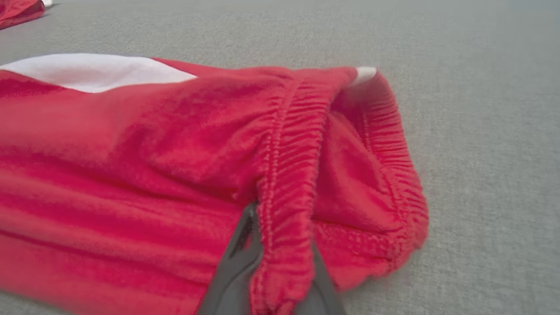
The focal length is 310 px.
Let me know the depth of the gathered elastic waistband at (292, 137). 8.9 centimeters
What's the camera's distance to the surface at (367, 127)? 13.1 centimeters
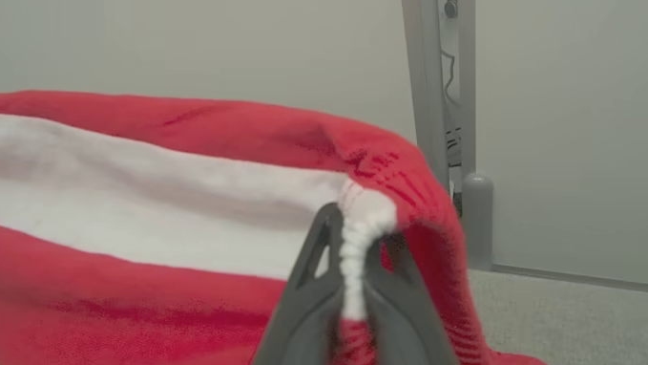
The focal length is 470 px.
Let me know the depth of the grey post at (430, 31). 47.5 centimeters
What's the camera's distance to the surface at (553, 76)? 45.8 centimeters
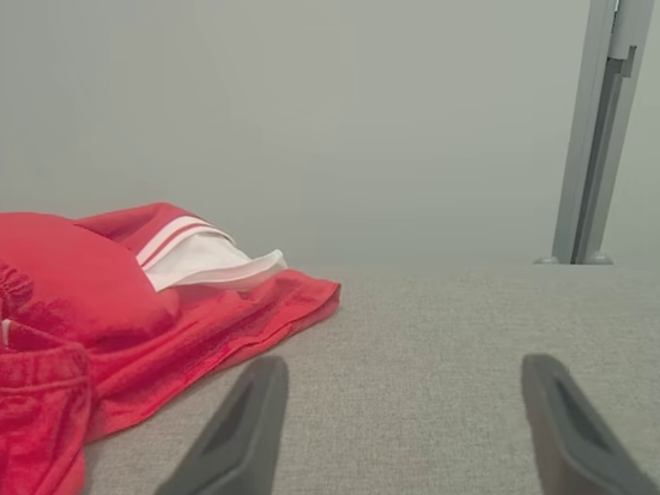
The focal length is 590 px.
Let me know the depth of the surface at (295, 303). 36.2 centimeters
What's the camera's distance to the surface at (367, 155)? 72.6 centimeters
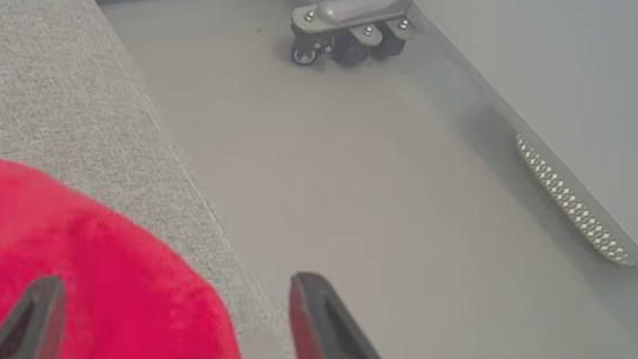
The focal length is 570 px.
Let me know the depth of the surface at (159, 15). 75.2 centimeters
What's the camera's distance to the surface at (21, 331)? 8.0 centimeters
